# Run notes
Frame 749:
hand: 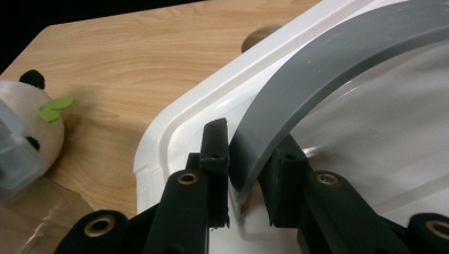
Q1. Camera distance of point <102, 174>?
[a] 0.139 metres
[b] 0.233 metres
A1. b

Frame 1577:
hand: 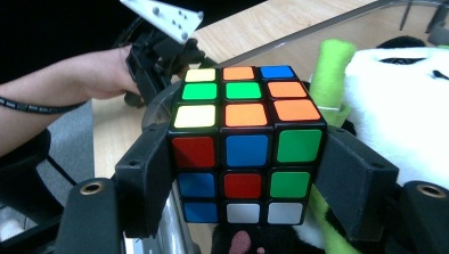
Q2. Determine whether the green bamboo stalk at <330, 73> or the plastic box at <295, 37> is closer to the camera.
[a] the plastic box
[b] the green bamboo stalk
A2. b

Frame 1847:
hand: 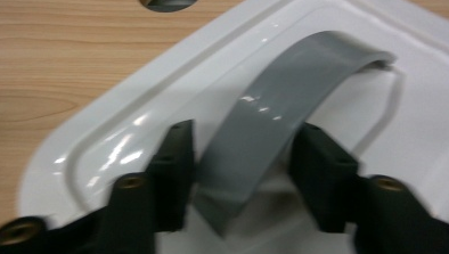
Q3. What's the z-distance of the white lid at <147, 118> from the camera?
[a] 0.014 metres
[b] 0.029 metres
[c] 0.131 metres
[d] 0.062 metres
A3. c

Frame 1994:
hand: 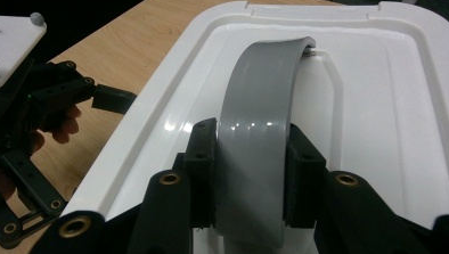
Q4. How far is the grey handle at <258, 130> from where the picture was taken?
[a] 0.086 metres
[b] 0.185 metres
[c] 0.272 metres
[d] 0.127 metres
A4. a

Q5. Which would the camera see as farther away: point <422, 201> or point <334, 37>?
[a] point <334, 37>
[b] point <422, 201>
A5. a

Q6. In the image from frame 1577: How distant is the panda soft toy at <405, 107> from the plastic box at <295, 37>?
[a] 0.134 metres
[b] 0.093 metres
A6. b

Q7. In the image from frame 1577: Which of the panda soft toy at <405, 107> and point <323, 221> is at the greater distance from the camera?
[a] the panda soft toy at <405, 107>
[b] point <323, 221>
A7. a

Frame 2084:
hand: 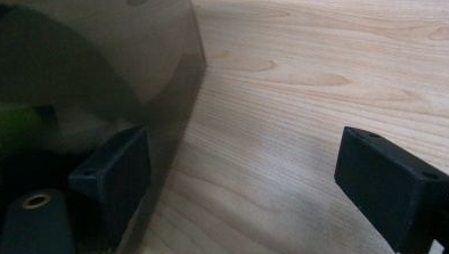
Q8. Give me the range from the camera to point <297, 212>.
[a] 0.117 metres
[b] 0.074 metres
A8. a

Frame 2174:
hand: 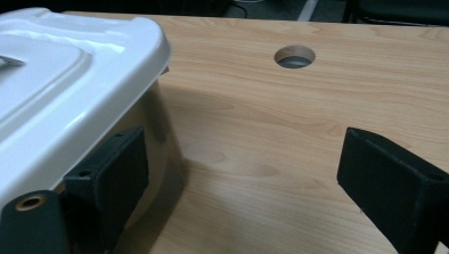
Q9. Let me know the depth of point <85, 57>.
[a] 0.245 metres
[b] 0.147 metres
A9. b

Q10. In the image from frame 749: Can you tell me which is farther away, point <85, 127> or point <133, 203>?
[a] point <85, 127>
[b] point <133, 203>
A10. a

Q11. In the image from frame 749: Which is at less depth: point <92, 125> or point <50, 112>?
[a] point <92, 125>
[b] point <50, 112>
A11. b

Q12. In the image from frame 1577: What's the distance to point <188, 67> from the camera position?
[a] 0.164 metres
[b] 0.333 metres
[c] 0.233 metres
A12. b

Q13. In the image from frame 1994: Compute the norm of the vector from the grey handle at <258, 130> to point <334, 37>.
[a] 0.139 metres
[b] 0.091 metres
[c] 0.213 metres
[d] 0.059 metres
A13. a

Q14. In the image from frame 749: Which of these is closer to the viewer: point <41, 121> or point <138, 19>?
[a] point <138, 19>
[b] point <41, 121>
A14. b

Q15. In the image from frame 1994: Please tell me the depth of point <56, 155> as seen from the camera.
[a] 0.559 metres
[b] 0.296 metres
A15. b

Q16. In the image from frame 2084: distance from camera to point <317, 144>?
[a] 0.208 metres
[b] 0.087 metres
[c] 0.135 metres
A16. c

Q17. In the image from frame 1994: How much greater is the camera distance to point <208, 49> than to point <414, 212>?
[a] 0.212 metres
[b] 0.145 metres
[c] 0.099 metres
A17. c

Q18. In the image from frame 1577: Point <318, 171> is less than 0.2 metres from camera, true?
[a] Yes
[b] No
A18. a

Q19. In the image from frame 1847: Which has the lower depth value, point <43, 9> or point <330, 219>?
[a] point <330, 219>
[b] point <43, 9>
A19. a

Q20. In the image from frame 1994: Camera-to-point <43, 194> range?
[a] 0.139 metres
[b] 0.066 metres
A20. a

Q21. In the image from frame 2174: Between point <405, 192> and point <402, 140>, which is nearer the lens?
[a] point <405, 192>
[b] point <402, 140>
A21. a

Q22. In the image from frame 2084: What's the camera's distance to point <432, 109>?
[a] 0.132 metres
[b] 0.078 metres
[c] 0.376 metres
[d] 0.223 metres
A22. a

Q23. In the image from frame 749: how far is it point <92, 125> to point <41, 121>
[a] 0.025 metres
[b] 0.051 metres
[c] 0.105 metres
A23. b

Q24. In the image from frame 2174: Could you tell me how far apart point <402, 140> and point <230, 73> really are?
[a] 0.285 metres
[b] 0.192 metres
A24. b

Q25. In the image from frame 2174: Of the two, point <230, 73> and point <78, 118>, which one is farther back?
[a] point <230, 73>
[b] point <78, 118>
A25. a

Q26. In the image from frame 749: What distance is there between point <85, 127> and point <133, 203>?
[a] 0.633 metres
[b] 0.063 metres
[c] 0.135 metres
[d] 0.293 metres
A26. c

